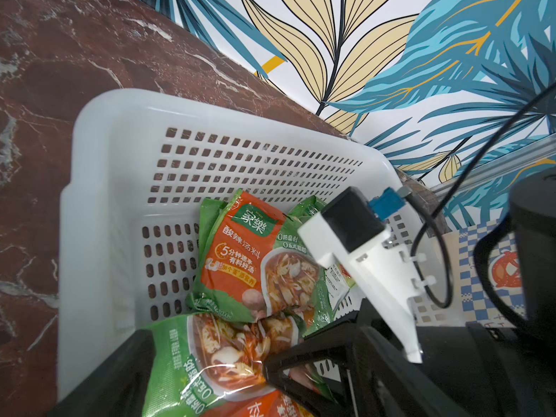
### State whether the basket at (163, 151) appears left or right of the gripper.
left

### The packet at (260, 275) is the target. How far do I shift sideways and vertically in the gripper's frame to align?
0.6 cm right, then 6.3 cm down

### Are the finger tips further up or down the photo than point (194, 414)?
up

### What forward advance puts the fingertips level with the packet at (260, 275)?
10.1 cm

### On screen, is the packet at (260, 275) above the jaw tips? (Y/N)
Y

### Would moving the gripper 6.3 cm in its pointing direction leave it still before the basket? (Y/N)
Y

